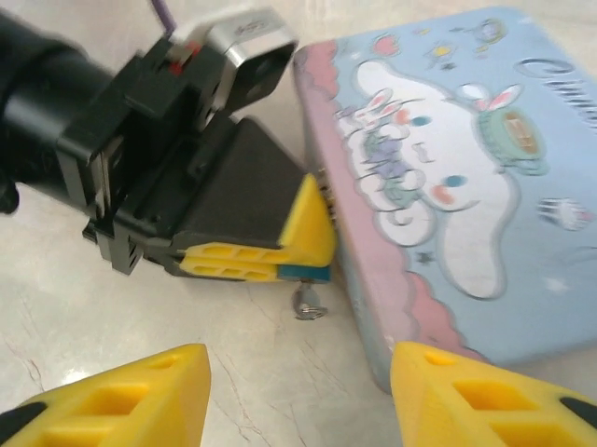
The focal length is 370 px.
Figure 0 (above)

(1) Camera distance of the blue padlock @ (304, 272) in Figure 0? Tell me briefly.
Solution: 16.4 cm from the camera.
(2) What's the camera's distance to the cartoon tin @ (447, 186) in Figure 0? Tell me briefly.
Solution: Its depth is about 14.4 cm.
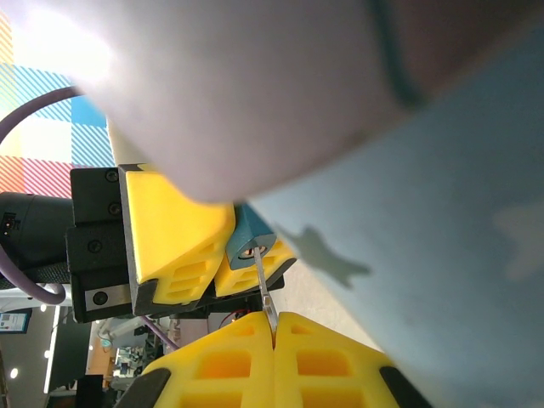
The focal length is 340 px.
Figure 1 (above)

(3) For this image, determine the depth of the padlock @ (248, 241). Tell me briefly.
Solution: Estimated at 8.7 cm.
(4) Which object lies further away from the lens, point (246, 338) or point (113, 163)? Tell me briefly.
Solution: Point (113, 163), I'd say.
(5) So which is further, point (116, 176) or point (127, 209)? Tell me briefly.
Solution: My answer is point (116, 176).
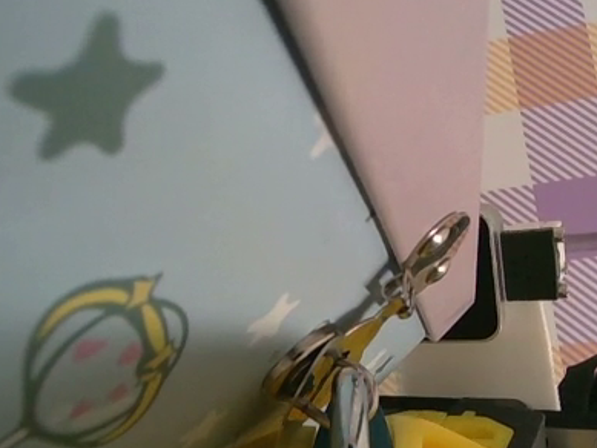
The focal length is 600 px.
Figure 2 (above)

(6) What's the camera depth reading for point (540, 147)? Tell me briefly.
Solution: I'd say 65.4 cm.
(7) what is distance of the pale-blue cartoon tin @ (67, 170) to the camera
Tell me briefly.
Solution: Roughly 4.1 cm.
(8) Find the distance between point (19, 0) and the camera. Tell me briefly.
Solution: It's about 3.4 cm away.
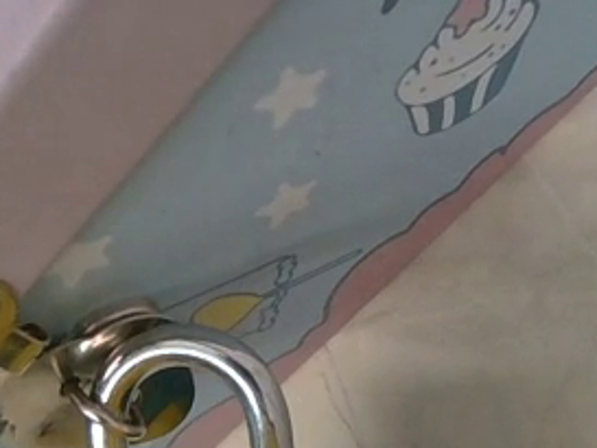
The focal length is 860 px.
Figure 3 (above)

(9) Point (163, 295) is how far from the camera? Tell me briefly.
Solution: Close to 8.4 cm.
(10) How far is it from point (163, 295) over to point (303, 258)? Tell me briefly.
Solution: Approximately 1.8 cm.
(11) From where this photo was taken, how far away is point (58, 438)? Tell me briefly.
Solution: Roughly 8.9 cm.
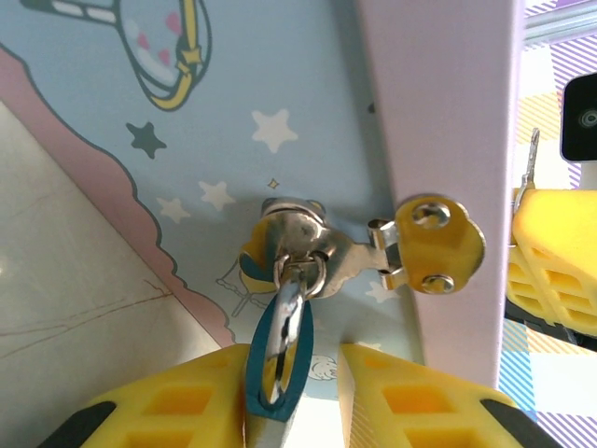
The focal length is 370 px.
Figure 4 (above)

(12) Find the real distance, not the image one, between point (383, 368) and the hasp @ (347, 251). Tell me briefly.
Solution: That's roughly 3.0 cm.
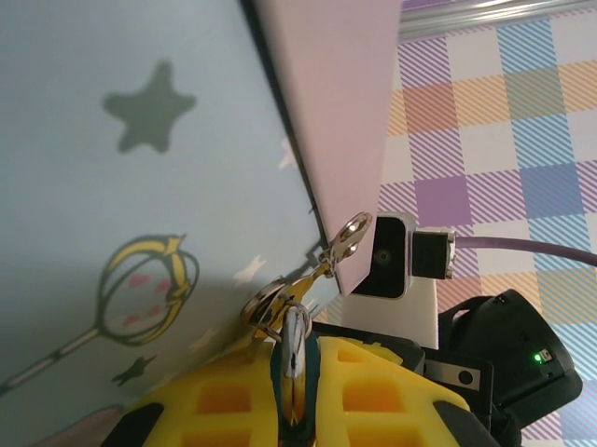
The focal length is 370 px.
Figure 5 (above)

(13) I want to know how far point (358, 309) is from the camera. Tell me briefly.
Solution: Roughly 20.1 cm from the viewpoint.
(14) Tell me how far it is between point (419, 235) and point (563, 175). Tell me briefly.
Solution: That's roughly 59.2 cm.
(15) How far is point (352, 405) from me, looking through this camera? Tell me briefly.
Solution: Estimated at 6.3 cm.
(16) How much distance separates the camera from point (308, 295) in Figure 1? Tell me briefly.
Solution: About 35.8 cm from the camera.
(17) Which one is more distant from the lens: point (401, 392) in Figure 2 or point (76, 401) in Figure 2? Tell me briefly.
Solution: point (401, 392) in Figure 2
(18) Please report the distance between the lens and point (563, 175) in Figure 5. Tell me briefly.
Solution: The depth is 61.4 cm.
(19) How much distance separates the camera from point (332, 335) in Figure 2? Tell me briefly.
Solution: Somewhere near 8.5 cm.
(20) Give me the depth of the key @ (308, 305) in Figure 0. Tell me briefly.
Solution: The key @ (308, 305) in Figure 0 sits about 20.1 cm away.
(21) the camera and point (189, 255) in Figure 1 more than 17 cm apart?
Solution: No.
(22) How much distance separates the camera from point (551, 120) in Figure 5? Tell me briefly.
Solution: 62.8 cm.
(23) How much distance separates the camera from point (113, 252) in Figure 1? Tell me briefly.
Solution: Roughly 14.6 cm from the viewpoint.
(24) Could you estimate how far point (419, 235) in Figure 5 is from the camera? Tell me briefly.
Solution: Approximately 18.2 cm.
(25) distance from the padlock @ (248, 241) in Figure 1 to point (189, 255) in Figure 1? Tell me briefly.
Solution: Roughly 1.7 cm in a straight line.
